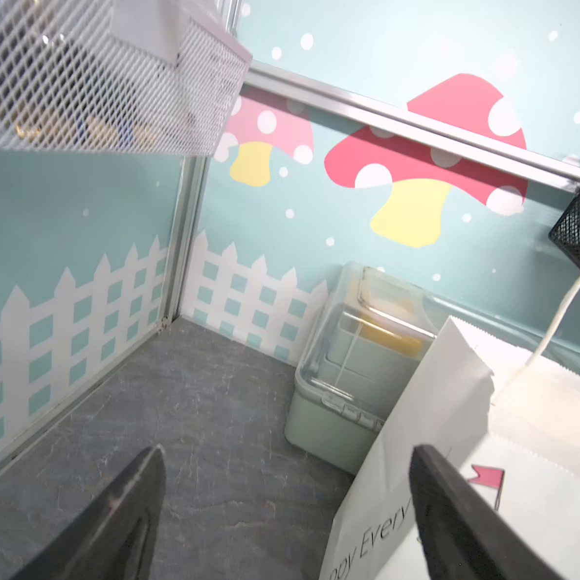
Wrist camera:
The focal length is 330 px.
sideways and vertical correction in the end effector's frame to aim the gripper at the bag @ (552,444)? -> right: 21.7 centimetres, down: 13.8 centimetres
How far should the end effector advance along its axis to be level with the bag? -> 11.7 centimetres
